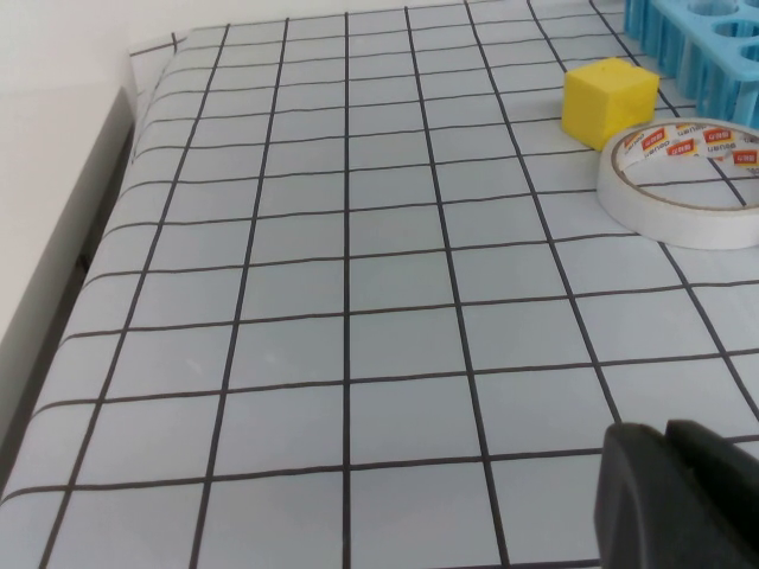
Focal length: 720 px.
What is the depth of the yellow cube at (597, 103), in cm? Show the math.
Physical size ≈ 5.1 cm
Edges: (564, 101), (654, 107)
Size in pixels = √((654 − 564)² + (107 − 101)²) = 90 px
Distance = focal length × physical size ÷ size in pixels = 720 × 5.1 ÷ 90 = 40.8 cm
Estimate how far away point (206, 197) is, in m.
0.42
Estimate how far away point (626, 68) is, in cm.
42.1
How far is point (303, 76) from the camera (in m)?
0.55
